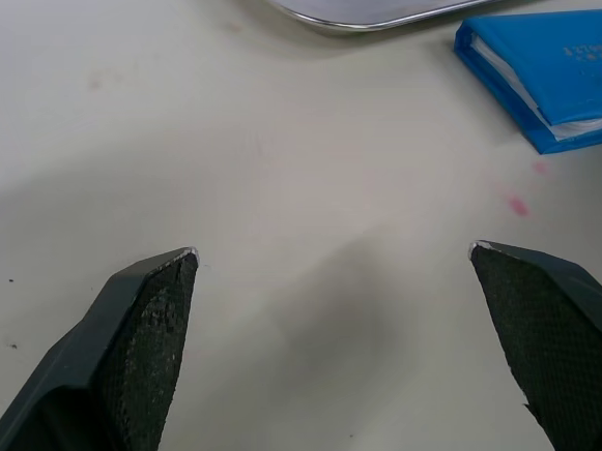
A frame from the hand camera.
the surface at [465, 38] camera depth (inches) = 9
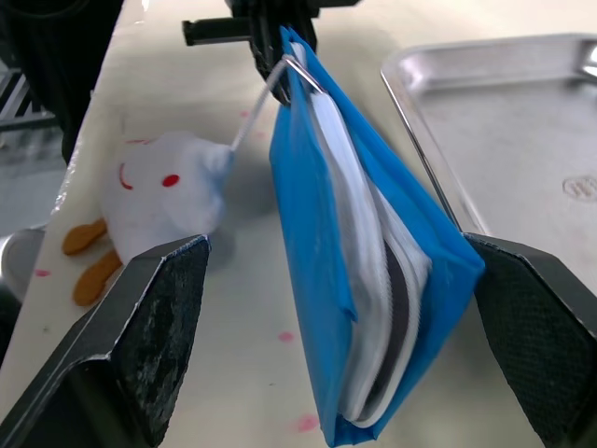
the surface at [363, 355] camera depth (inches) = 3
